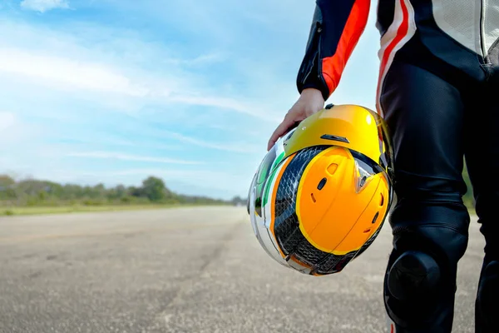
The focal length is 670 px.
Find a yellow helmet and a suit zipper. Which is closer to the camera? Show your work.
Yellow helmet: pixel (324, 190), depth: about 107.8 cm
Suit zipper: pixel (313, 47), depth: about 123.6 cm
Depths: 107.8 < 123.6
Closer to the camera: yellow helmet
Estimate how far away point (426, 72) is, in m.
1.077
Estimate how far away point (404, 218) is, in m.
1.071
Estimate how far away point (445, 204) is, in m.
1.051
